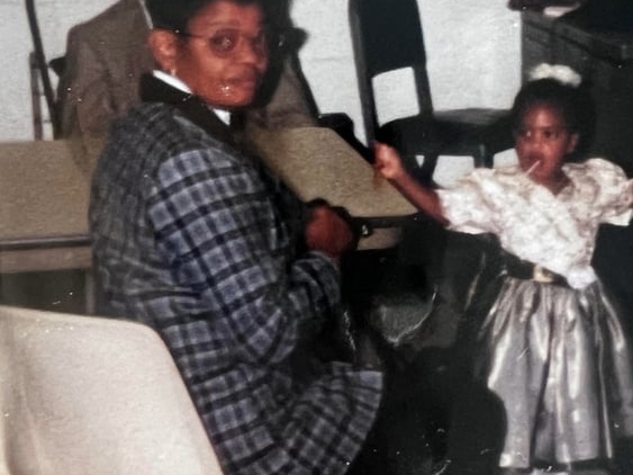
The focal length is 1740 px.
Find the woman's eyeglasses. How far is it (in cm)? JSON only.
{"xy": [235, 39], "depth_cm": 269.1}
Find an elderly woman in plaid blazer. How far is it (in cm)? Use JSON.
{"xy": [276, 296], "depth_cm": 268.2}
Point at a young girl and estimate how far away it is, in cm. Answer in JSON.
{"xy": [550, 295], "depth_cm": 299.7}
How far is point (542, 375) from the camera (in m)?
3.019
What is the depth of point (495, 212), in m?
2.934
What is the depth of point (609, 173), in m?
2.951
